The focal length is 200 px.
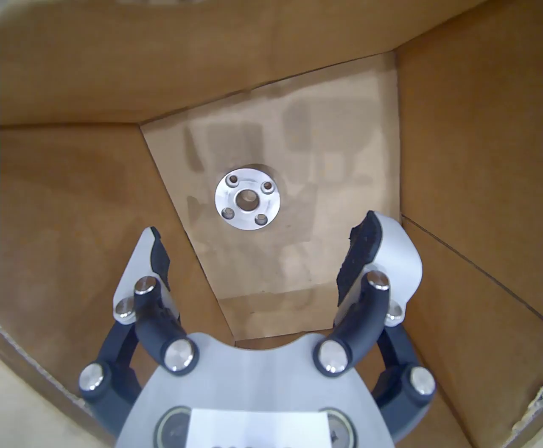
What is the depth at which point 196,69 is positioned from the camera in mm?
93

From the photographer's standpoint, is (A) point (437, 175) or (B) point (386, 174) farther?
(B) point (386, 174)

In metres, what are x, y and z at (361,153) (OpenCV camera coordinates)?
(0.087, -0.057, 0.173)

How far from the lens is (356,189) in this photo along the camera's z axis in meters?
0.186

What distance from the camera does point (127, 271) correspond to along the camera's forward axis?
90mm

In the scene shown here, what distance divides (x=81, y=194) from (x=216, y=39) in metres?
0.110

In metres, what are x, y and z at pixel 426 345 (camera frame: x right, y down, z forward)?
(0.172, 0.133, 0.193)

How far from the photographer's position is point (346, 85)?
152 mm

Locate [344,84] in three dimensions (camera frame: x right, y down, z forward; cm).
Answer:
(6.5, -10.5, 15.2)

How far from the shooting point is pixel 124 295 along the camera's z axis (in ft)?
0.269

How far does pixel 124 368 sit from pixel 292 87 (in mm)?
193

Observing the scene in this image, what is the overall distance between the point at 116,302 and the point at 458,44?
0.208 meters

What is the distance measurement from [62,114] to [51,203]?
0.046 meters

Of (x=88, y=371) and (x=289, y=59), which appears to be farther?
(x=289, y=59)

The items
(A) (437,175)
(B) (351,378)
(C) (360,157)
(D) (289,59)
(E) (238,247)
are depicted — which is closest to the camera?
(B) (351,378)

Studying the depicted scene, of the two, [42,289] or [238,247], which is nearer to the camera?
[42,289]

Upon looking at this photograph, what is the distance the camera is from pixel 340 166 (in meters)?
0.178

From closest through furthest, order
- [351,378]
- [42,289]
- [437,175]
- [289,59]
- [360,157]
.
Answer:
1. [351,378]
2. [42,289]
3. [289,59]
4. [437,175]
5. [360,157]

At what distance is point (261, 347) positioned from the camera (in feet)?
0.864

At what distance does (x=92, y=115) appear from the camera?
0.370 feet

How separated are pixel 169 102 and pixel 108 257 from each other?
107 mm

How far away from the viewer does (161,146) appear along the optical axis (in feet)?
0.584

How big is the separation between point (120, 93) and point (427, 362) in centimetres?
34.1
